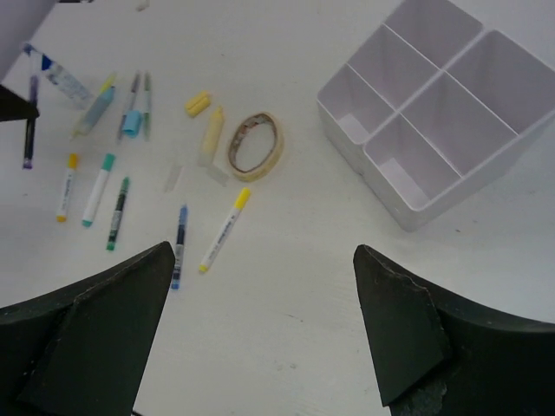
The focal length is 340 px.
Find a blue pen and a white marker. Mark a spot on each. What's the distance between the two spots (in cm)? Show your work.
Blue pen: at (182, 229), depth ≈ 46.0 cm
White marker: at (95, 197), depth ≈ 51.9 cm
Difference in the image plane ≈ 15.8 cm
Depth difference = 51.9 - 46.0 = 5.9 cm
Distance = √(difference in the image plane² + depth difference²) = √(15.8² + 5.9²) = 16.9 cm
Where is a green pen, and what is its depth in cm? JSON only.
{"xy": [147, 75], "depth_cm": 60.2}
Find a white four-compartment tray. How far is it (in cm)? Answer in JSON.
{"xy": [440, 101], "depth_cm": 35.4}
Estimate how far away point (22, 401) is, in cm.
6.6
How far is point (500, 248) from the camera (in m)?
0.359
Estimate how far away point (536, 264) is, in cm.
34.5
